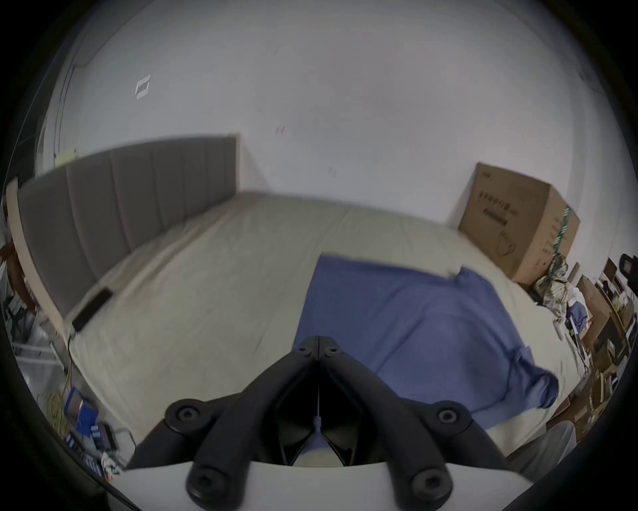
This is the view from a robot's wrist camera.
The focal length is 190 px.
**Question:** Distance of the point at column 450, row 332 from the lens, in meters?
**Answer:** 0.329 meters

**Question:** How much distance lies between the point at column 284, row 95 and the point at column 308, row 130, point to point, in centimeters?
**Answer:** 27.1 centimeters

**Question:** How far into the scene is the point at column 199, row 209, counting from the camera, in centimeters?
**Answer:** 73.6 centimeters

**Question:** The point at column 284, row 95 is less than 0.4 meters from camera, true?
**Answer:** Nope

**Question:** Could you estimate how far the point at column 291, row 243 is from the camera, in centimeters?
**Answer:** 57.6 centimeters

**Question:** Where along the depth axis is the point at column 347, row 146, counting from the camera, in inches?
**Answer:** 37.3 inches

